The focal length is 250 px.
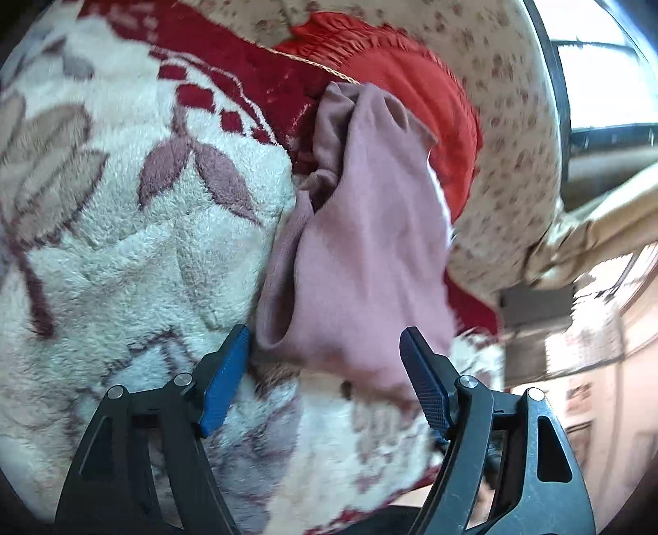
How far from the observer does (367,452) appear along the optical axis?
178 millimetres

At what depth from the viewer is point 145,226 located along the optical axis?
0.089 m

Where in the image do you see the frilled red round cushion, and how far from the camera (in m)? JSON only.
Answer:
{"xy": [431, 94], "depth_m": 0.246}

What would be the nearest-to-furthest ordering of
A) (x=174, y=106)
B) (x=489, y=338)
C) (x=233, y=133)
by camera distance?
(x=174, y=106) → (x=233, y=133) → (x=489, y=338)

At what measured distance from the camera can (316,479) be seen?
126 mm

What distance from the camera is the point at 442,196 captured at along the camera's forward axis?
317 mm

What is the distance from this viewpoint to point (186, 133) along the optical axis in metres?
0.111

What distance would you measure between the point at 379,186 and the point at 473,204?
468 mm

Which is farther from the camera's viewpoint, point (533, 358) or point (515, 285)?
point (533, 358)

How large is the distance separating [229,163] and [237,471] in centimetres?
16.8

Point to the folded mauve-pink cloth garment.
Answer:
(370, 247)

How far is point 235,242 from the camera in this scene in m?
0.128

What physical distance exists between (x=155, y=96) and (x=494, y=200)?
2.443ft

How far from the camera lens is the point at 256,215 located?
0.144 m

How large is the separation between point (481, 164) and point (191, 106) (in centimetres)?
60.3

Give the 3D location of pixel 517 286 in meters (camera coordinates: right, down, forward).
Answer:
(0.925, 0.081, 0.967)

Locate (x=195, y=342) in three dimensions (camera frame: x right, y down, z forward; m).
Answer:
(-0.059, 0.033, 0.100)

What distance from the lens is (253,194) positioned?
146 mm

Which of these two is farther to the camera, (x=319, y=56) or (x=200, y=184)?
(x=319, y=56)
